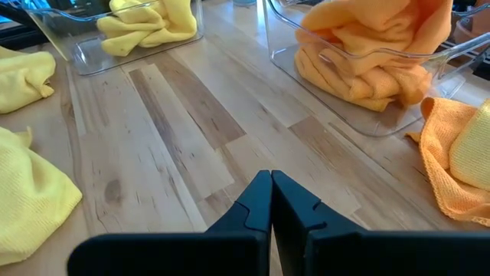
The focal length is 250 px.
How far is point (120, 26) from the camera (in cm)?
40.8
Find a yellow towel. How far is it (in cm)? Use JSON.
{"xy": [470, 146], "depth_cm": 22.1}
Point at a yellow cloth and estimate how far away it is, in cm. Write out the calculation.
Location: (161, 23)
Edge pixels: (98, 28), (196, 28)
Size in the image = 196 - 98 = 98 px
Physical size ≈ 16.0 cm
Depth = focal length * physical size / size in the image = 250 * 16.0 / 98 = 40.8 cm
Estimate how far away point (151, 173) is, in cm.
26.3
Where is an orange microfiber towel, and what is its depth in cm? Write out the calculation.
Location: (463, 200)
Edge pixels: (438, 98), (457, 219)
Size in the image = sqrt((457 - 438)^2 + (219 - 98)^2) = 122 px
Physical size ≈ 10.9 cm
Depth = focal length * physical size / size in the image = 250 * 10.9 / 122 = 22.3 cm
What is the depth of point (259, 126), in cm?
30.1
